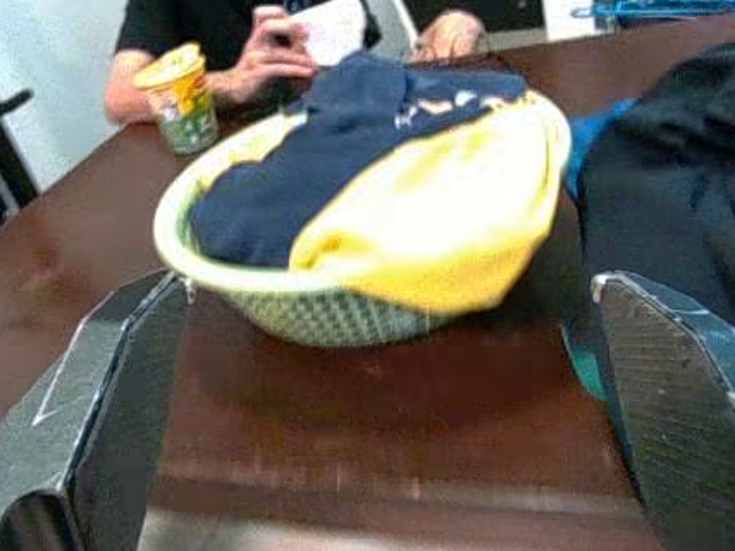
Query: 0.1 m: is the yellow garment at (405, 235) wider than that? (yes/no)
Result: Yes.
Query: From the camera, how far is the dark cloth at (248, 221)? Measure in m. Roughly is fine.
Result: About 0.41 m.
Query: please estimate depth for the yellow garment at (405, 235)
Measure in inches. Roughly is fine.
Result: About 13 in.
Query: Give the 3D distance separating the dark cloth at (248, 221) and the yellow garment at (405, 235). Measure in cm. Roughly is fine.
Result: About 13 cm.
